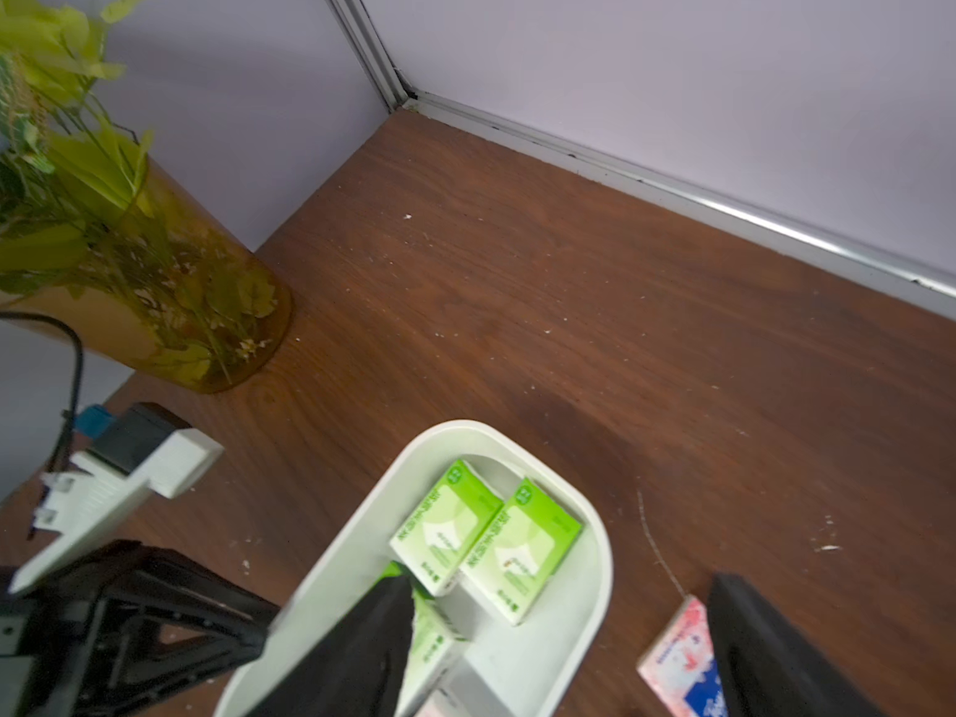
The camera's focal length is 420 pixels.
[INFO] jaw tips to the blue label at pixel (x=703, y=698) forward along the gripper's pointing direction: 6.8 centimeters.
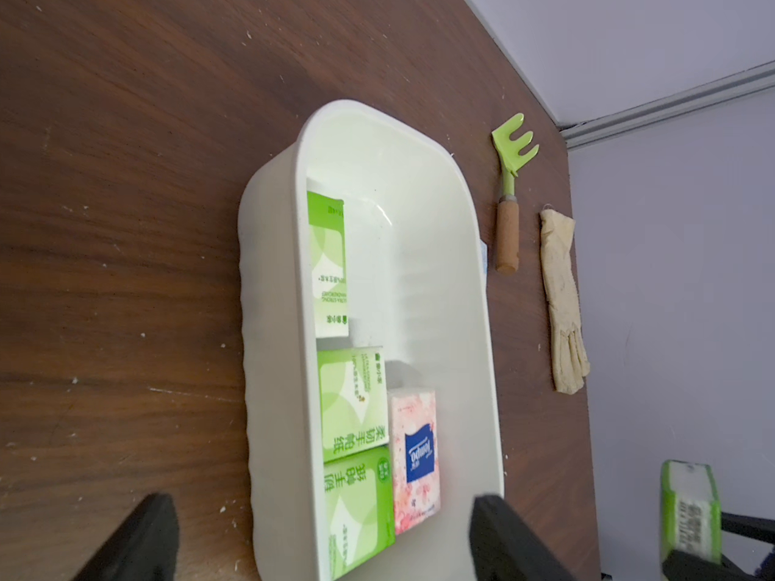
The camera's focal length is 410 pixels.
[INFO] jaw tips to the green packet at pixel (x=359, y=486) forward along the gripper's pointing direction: 8.1 centimeters.
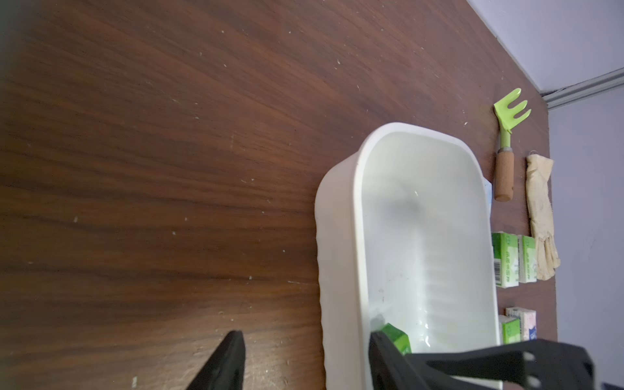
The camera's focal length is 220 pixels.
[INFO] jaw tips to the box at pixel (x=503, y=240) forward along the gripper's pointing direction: 20.0 centimeters.
